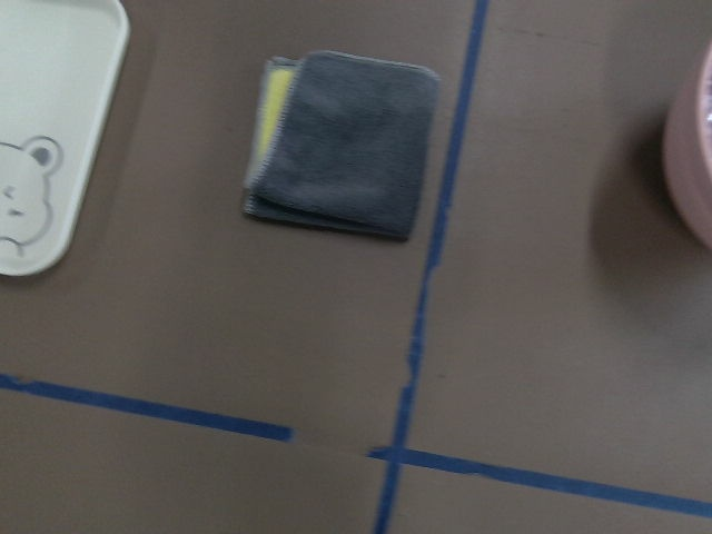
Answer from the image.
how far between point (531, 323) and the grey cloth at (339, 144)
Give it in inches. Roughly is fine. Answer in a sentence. A straight line from point (531, 323) to the grey cloth at (339, 144) would be 7 in long.
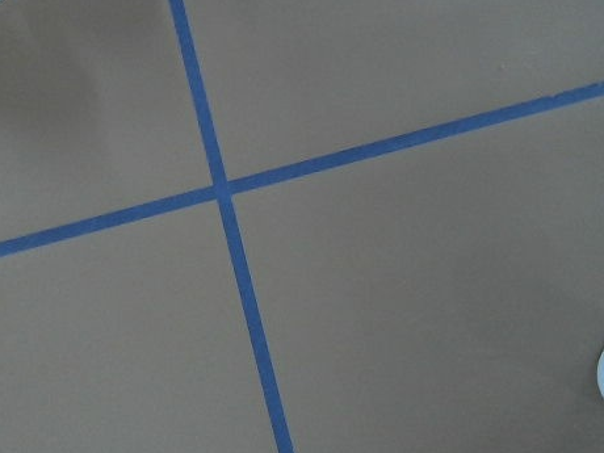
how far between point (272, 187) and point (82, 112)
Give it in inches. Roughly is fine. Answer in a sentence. A straight line from point (272, 187) to point (82, 112) would be 6 in long.
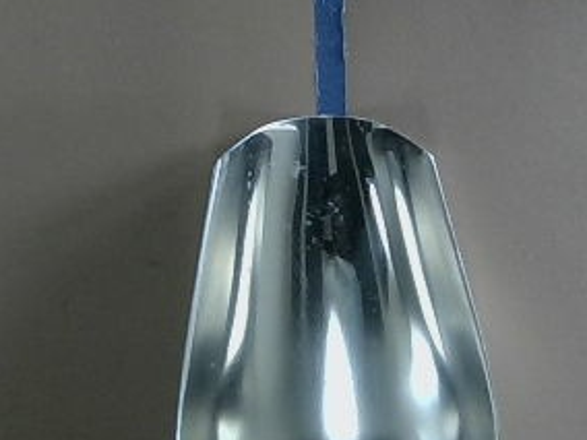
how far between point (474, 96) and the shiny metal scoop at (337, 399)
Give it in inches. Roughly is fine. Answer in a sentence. A straight line from point (474, 96) to the shiny metal scoop at (337, 399) would be 4 in long.
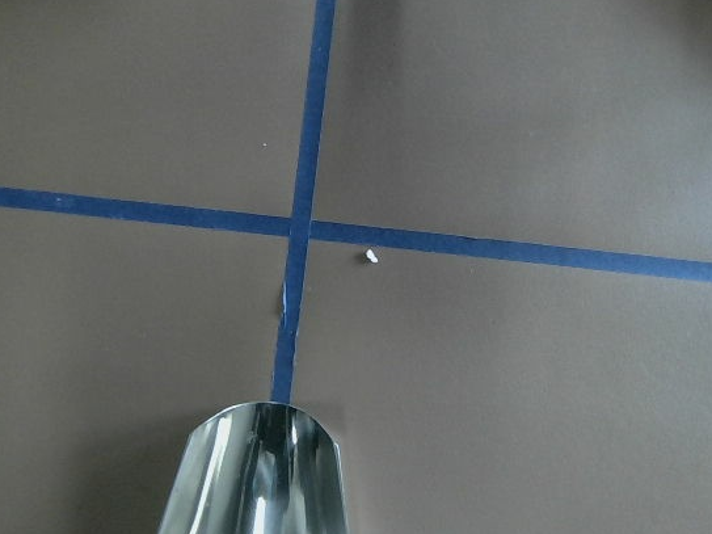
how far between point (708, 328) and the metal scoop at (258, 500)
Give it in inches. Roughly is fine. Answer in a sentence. A straight line from point (708, 328) to the metal scoop at (258, 500) would be 10 in long.
